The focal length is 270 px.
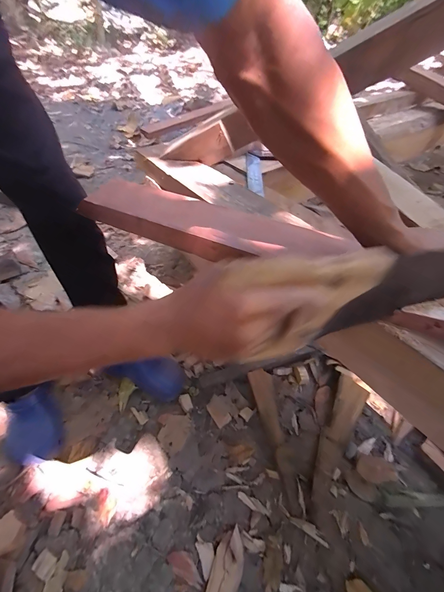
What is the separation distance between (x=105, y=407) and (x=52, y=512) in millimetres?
219

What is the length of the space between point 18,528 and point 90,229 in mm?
618

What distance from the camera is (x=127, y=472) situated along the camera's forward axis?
60.8 centimetres

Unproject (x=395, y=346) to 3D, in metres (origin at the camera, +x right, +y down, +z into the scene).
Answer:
(0.200, 0.058, 0.312)

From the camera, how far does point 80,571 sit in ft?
1.661

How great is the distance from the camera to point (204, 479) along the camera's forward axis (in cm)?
58.8

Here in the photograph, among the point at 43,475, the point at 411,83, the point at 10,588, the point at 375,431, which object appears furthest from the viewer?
the point at 411,83

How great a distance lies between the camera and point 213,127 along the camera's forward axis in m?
0.601

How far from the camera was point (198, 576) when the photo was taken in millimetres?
497

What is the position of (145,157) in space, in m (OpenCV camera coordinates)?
(-0.192, -0.346, 0.679)

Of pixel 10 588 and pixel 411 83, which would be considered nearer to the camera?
pixel 10 588

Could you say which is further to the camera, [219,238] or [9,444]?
[9,444]

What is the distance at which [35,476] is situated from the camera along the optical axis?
0.600 m

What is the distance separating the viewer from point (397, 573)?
49.8 centimetres

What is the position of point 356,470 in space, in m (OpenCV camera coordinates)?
(0.298, 0.388, 0.605)

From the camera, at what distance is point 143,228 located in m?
0.431

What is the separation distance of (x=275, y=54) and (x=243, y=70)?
0.085 feet

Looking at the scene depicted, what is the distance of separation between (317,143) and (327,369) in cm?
66.3

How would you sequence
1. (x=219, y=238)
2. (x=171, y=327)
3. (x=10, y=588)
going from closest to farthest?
(x=171, y=327) → (x=219, y=238) → (x=10, y=588)

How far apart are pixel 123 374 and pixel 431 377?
2.217 ft

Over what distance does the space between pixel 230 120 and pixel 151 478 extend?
84.0cm

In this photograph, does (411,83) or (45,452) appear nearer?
(45,452)

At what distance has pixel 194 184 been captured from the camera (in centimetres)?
57.2
